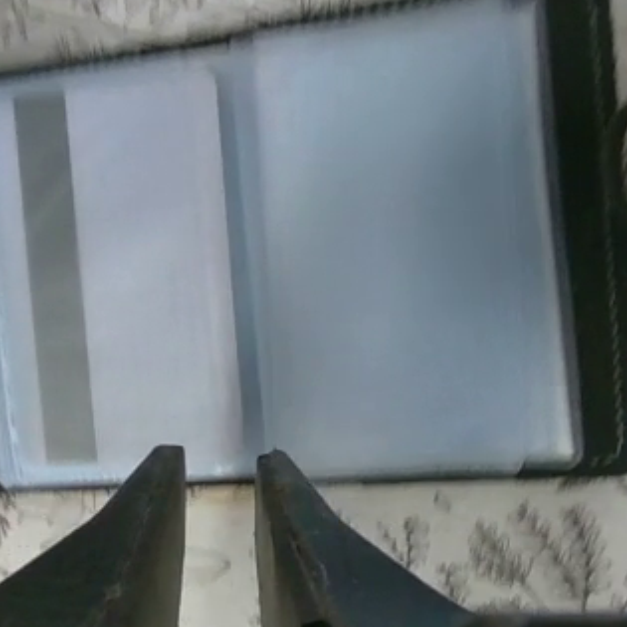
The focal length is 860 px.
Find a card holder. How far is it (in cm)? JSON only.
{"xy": [305, 223], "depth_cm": 18.6}
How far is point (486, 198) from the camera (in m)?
0.176
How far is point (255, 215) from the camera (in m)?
0.189
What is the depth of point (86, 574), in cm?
8.9
